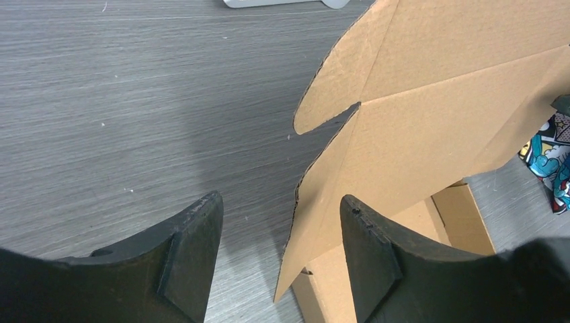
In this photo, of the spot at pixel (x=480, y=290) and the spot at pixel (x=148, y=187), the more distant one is the spot at pixel (x=148, y=187).
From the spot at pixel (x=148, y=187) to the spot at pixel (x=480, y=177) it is 51.0 centimeters.
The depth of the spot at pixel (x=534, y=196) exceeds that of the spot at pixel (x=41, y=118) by 26.7 centimeters.
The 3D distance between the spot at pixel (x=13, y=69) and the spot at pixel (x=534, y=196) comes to 78.0 centimeters.
